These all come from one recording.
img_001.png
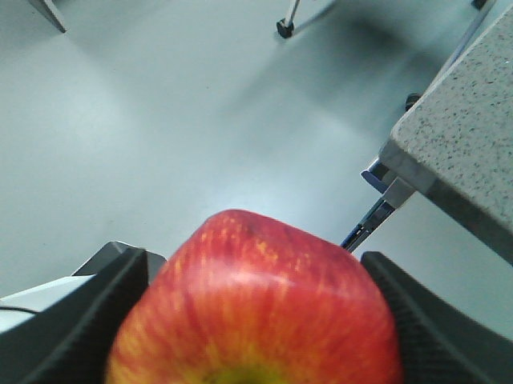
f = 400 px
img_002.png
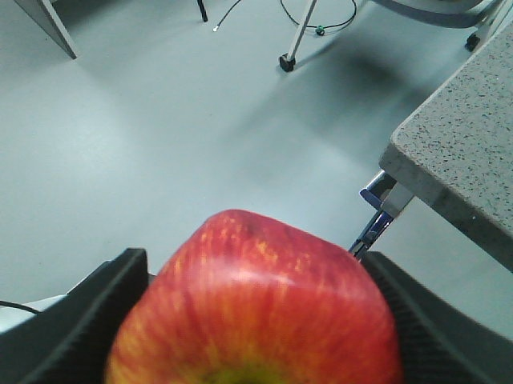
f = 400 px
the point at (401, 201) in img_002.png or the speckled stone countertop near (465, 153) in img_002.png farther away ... the point at (401, 201) in img_002.png
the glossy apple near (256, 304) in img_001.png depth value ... 8 cm
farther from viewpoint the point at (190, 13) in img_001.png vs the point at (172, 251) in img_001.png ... the point at (190, 13) in img_001.png
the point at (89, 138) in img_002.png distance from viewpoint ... 132 cm
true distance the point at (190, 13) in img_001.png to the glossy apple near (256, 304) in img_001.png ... 150 cm
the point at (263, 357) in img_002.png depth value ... 8 cm
